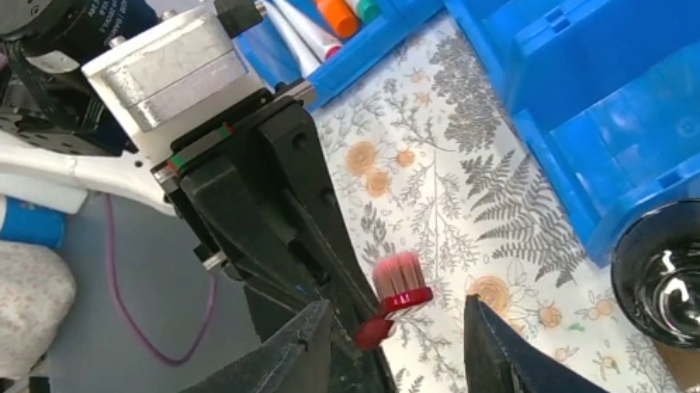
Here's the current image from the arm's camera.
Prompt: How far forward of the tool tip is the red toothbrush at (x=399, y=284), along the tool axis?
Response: 0.8 centimetres

